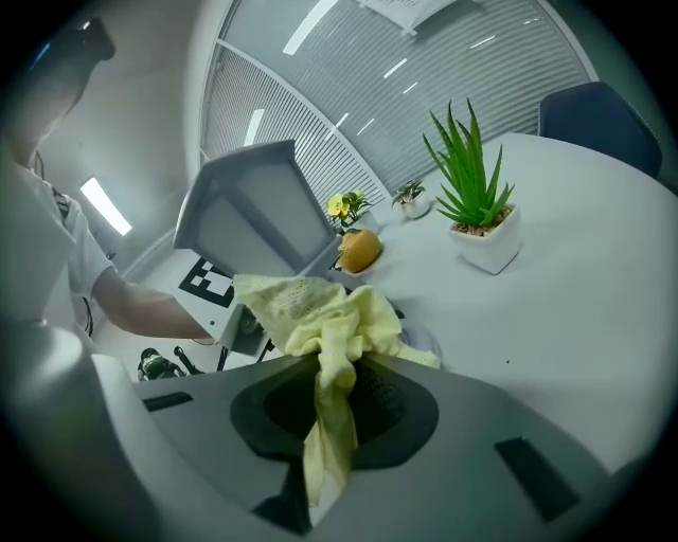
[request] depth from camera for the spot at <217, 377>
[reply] 0.052 m
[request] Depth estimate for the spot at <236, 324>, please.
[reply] 0.117 m
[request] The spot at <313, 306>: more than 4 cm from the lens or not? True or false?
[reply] true
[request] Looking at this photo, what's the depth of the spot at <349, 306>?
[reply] 0.102 m
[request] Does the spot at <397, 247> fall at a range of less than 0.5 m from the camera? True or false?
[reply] true
